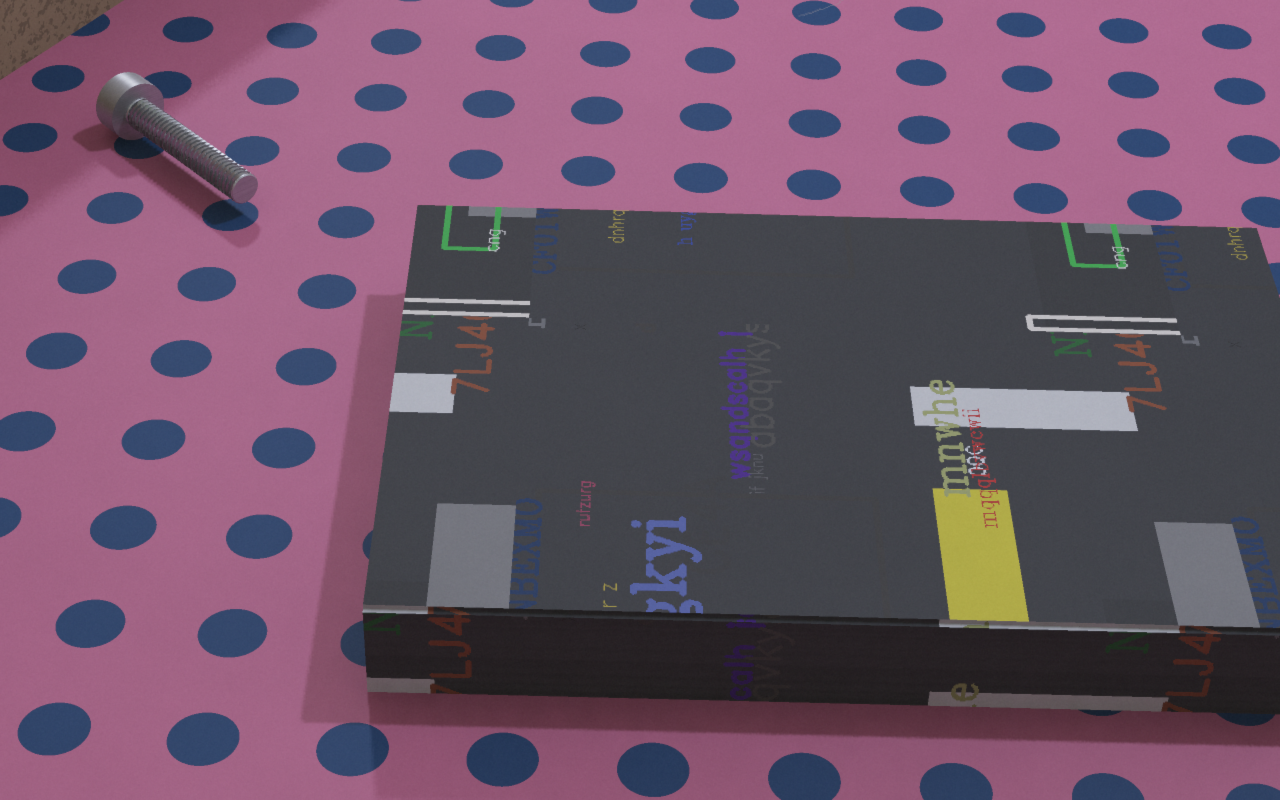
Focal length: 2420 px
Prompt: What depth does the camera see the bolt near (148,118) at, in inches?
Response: About 23.2 inches from the camera.

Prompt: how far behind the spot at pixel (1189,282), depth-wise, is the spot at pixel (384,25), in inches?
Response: 4.6 inches more distance.

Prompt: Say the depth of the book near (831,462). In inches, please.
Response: About 18.9 inches from the camera.

